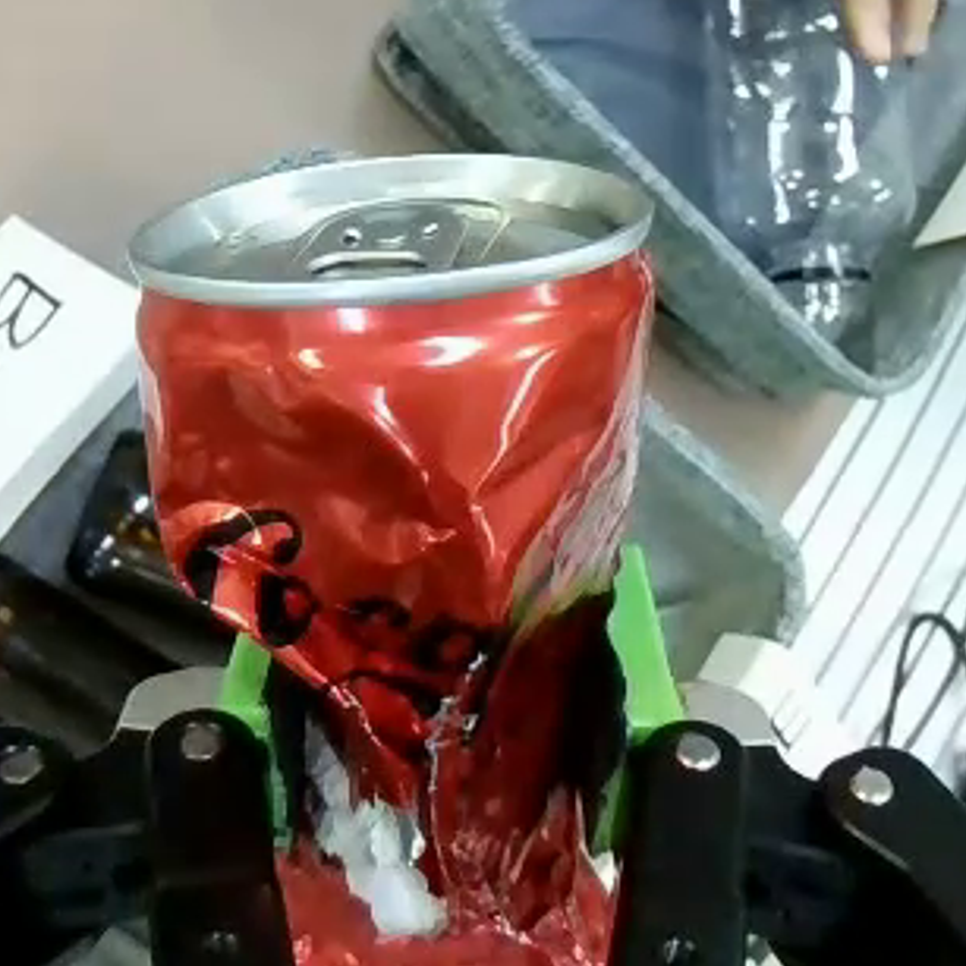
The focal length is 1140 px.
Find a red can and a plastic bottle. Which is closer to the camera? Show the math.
Red can: pixel (394, 347), depth ≈ 9.8 cm
Plastic bottle: pixel (813, 152), depth ≈ 46.0 cm
Depths: 9.8 < 46.0
Answer: red can
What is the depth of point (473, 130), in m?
0.424
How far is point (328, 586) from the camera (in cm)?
10.8
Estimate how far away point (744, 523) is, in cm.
34.4
